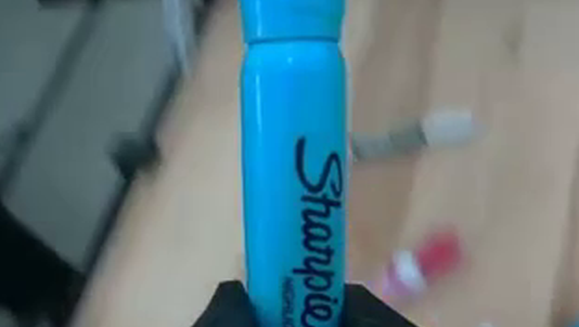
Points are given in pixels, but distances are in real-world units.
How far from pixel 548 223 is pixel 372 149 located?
11.9 cm

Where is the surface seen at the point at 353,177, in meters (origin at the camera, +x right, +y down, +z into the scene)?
(0.041, 0.010, 0.403)

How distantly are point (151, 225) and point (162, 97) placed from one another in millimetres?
128

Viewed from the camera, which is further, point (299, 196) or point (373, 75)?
point (373, 75)

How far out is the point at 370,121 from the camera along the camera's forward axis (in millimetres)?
421

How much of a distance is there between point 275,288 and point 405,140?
324 millimetres

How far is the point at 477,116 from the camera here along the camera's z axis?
38.9 centimetres

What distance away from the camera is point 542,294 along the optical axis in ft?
1.04

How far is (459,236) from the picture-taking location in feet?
1.16

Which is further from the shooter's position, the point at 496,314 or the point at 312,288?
the point at 496,314

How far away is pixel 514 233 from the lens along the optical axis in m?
0.34

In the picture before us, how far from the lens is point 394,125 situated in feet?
1.35

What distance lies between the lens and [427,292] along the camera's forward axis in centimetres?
34.2

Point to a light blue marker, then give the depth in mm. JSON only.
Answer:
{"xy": [288, 106], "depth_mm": 88}

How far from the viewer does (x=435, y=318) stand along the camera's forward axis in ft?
1.09

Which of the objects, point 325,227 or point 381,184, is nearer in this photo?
point 325,227

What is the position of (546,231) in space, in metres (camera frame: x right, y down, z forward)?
(0.137, 0.037, 0.334)

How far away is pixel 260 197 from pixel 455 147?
313 millimetres
